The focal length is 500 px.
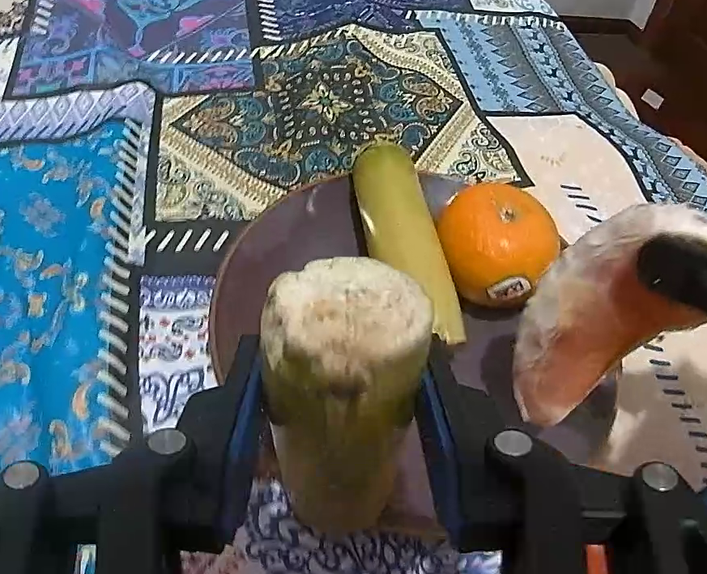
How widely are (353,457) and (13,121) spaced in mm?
317

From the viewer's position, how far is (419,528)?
168mm

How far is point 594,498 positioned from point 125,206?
0.824 ft

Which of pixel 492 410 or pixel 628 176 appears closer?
pixel 492 410

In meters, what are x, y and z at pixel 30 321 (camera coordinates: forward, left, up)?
(0.204, 0.154, -0.021)

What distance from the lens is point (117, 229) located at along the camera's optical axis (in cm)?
23.6

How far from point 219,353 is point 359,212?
0.356 ft

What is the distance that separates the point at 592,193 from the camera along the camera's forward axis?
30.6 cm

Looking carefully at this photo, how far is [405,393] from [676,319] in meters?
0.103

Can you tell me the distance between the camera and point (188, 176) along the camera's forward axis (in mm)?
281

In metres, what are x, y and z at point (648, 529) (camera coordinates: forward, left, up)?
(0.059, -0.044, -0.038)

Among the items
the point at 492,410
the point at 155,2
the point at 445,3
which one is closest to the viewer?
the point at 492,410

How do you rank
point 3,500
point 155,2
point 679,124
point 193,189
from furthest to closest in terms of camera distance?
point 679,124 → point 155,2 → point 193,189 → point 3,500

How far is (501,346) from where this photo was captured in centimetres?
23.7

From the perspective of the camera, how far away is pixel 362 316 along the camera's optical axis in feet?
0.334

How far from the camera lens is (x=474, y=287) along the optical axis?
22.5 cm

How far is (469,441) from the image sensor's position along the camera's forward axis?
84 millimetres

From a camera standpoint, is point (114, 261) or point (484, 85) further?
point (484, 85)

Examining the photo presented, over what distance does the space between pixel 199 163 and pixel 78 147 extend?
0.267 ft

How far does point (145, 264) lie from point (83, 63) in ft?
0.601

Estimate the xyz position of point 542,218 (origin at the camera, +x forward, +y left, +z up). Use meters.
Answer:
(0.226, -0.091, 0.031)

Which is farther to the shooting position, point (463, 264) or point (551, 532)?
point (463, 264)

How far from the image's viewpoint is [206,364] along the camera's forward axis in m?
0.209
